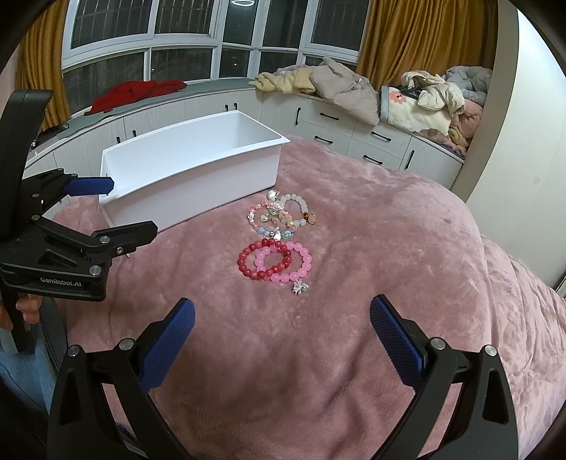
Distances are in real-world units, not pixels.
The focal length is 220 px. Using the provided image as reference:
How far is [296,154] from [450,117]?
111.1 centimetres

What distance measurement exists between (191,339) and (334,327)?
0.156m

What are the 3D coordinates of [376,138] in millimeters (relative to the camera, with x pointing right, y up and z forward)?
(582, 603, 1172)

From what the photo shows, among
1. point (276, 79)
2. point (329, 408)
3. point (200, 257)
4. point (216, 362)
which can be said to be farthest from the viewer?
point (276, 79)

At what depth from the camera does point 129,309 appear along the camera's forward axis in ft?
0.672

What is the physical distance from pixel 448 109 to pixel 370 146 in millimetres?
587

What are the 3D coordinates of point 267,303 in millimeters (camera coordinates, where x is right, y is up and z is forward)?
(-18, -79, 244)

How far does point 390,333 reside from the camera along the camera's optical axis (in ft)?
0.268

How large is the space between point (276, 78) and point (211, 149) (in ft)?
4.088

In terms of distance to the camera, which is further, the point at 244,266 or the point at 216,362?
the point at 244,266

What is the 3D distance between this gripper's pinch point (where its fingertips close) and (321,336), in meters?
0.120

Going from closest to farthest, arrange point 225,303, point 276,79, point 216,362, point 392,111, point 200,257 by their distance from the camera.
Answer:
point 216,362 → point 225,303 → point 200,257 → point 392,111 → point 276,79

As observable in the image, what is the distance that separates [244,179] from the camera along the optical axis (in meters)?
0.340

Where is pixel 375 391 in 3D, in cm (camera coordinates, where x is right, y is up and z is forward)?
(8.9, -15.1, 15.5)

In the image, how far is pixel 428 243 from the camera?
0.279 metres

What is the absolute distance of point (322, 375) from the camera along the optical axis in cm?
18.3

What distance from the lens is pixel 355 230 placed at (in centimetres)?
33.5

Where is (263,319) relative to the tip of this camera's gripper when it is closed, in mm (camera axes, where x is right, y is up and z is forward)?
(-23, -57, 99)

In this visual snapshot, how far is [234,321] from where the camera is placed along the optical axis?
0.722ft

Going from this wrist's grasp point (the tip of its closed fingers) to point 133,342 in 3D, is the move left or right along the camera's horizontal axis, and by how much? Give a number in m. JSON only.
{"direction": "left", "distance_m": 0.059}

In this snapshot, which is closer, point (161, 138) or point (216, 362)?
point (216, 362)

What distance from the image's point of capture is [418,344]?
0.064m

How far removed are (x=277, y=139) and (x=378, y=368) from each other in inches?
13.96

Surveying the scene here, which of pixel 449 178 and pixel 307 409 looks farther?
pixel 449 178

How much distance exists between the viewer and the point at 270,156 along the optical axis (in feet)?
1.116

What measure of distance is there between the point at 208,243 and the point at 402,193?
1.192ft

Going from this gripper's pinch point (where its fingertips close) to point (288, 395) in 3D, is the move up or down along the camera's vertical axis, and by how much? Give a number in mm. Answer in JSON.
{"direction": "down", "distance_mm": 117}
